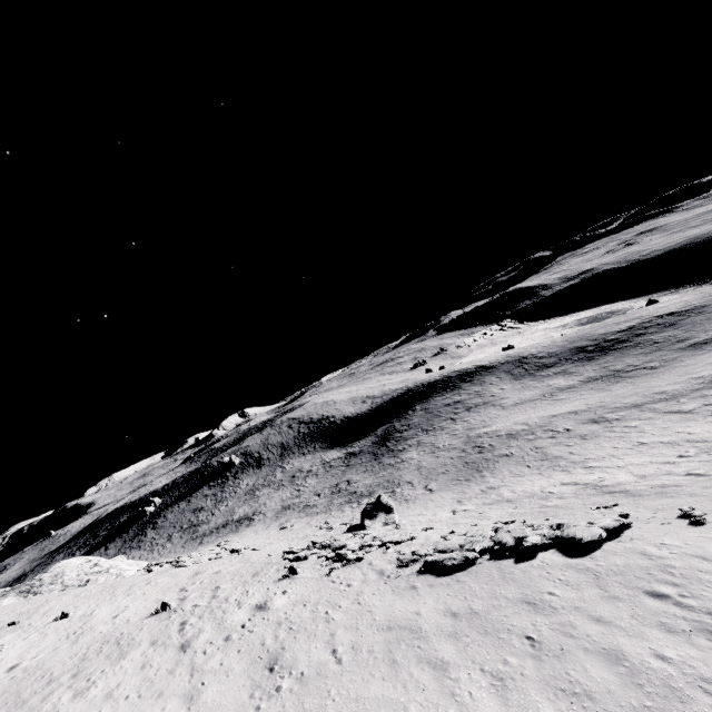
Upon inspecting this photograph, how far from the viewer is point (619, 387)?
42.1 meters

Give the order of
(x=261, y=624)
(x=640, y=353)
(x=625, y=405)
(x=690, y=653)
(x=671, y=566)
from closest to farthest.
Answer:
1. (x=690, y=653)
2. (x=671, y=566)
3. (x=261, y=624)
4. (x=625, y=405)
5. (x=640, y=353)

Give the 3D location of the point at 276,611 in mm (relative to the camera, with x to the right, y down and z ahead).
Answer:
(-3460, 11105, 15484)

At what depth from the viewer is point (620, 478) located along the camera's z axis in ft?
70.4

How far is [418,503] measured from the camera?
32.8 metres

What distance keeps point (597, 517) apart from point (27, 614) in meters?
34.5

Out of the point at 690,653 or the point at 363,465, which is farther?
the point at 363,465

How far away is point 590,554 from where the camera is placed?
13203mm

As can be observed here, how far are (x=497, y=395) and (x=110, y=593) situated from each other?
55.0m

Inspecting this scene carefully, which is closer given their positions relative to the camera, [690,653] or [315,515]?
[690,653]

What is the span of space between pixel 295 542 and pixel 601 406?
33.3 meters

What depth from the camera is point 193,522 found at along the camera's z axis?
75.9 m

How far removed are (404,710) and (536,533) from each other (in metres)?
9.65

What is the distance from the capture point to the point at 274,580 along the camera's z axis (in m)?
19.5

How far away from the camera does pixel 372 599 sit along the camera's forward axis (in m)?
14.3

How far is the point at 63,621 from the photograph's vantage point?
67.7 feet

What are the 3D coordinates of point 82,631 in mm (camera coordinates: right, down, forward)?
(-14157, 14272, 18453)

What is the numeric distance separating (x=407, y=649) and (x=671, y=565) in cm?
869

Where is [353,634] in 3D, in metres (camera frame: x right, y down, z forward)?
(-0.10, 9.69, 12.38)

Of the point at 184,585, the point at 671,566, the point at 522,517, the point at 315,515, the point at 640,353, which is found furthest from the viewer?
the point at 640,353

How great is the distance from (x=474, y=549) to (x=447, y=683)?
704 cm

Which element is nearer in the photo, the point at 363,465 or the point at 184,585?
the point at 184,585

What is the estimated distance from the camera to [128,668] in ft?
45.5
